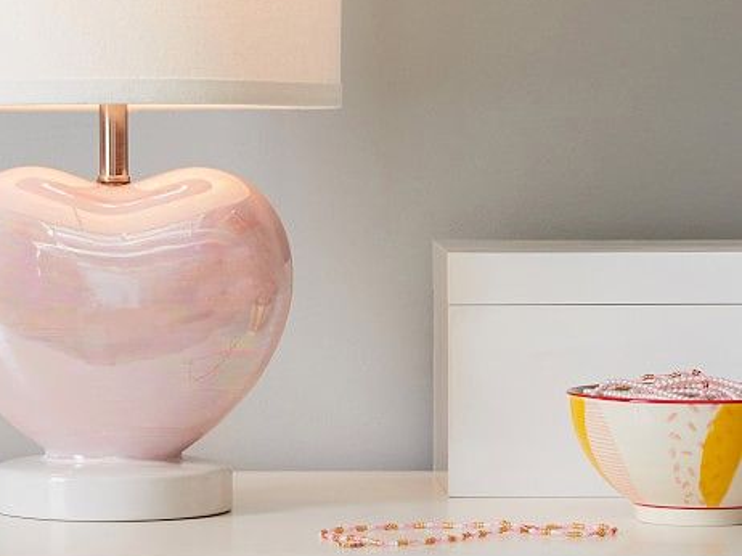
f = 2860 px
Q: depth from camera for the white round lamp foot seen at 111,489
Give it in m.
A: about 1.52 m
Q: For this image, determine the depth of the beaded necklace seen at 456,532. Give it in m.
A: about 1.49 m
